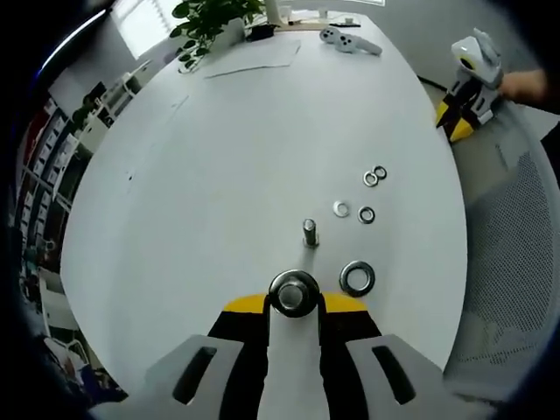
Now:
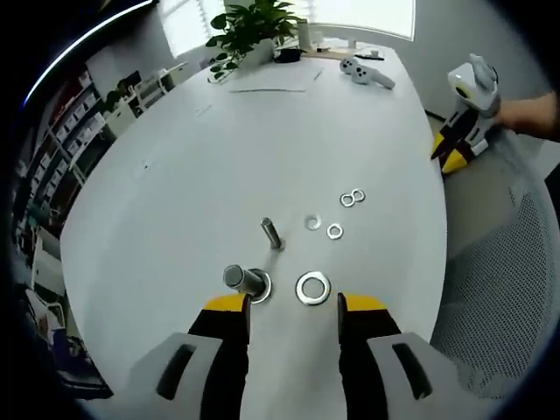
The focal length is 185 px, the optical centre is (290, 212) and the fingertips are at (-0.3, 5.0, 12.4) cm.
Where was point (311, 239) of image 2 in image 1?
[343, 227]
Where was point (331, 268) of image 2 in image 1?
[371, 255]
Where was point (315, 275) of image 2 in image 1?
[357, 265]
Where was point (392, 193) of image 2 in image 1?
[410, 166]
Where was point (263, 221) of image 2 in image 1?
[306, 224]
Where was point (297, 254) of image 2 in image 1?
[334, 245]
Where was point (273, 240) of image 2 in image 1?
[309, 238]
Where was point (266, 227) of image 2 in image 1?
[308, 230]
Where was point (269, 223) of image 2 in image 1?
[313, 225]
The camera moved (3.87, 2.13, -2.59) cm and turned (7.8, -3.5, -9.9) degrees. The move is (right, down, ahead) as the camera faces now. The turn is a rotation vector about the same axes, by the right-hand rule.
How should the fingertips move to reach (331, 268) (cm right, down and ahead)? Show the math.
In image 1: (371, 255)
Lens distortion: too large to triangulate
Estimated depth ≈ 18.9 cm
Right of the camera ≈ 4.3 cm
Down from the camera ≈ 5.9 cm
Offset = (right, down, depth) - fingertips = (4.3, 5.9, 18.9) - (-0.3, 5.0, 12.4) = (4.6, 0.9, 6.5) cm
Between the fingers? no
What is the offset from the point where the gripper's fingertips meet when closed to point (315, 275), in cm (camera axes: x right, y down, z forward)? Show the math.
In image 1: (357, 265)
Lens distortion: small
Without the rotation = (357, 265) rotated by (-7.8, 3.5, 9.9) degrees = (361, 308)
Shift in x = 361 - 315 = 46 px
Pixels from centre = 361 - 290 = 71 px
Depth = (focal length × move right - pixels from centre × move ahead) / shift = (185 × 3.87 - 71 × (-2.59)) / 46 = (715.95 - (-183.89)) / 46 = 899.84 / 46 = 19.6 cm
Right of the camera ≈ 2.8 cm
Down from the camera ≈ 7.0 cm
Offset = (right, down, depth) - fingertips = (2.8, 7.0, 19.6) - (-0.3, 5.0, 12.4) = (3.1, 2.0, 7.2) cm
Between the fingers? no
